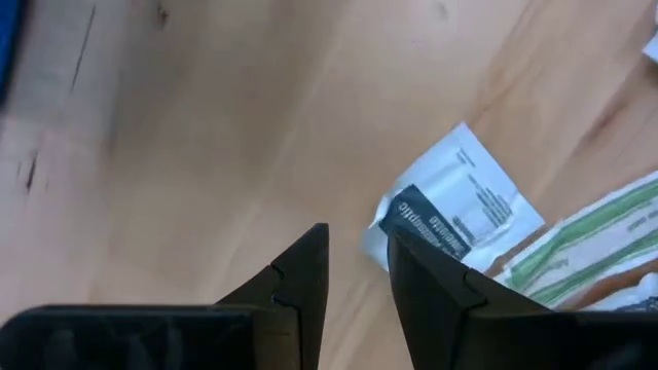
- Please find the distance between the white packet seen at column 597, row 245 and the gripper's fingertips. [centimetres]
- I'd put it at 9.7cm.
